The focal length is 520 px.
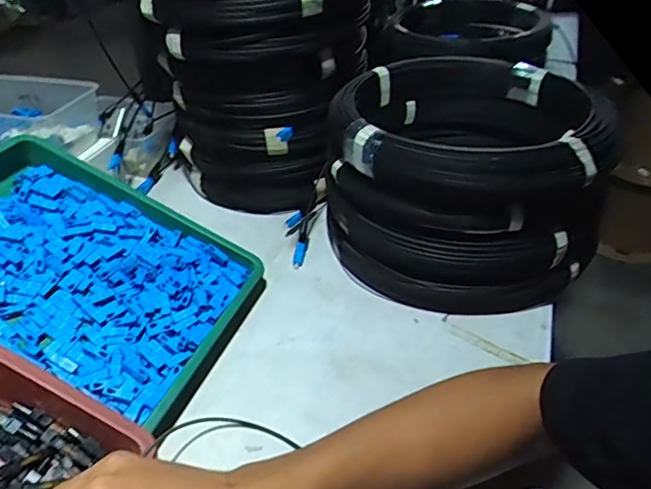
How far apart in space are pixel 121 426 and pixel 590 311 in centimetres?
140.4

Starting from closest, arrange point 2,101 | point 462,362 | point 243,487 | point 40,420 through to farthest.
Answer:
point 243,487 < point 40,420 < point 462,362 < point 2,101

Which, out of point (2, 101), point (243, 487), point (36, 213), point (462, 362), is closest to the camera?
point (243, 487)

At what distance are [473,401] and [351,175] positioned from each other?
0.266 meters

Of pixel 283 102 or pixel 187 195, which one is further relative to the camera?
pixel 187 195

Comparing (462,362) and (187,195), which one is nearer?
(462,362)

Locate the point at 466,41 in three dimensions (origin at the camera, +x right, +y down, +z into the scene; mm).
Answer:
(220, -318, 808)

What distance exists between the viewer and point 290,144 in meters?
0.638

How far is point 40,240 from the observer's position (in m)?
0.523

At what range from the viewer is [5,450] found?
0.396 meters

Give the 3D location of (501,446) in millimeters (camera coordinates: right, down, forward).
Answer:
(116, 133, 339)

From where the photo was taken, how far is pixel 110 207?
0.574 m

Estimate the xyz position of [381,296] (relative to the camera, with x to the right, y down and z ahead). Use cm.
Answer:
(6.1, 5.7, 56.1)

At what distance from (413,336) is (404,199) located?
135 millimetres

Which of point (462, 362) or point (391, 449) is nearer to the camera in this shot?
point (391, 449)

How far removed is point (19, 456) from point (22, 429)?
0.020m

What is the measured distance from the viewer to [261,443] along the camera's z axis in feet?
1.417

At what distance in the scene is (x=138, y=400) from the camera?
43.3 cm

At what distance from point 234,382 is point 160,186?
1.332 ft

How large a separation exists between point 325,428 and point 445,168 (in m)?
0.248

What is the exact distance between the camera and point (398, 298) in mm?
547

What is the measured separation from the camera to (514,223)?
47.5 cm

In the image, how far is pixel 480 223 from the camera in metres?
0.478
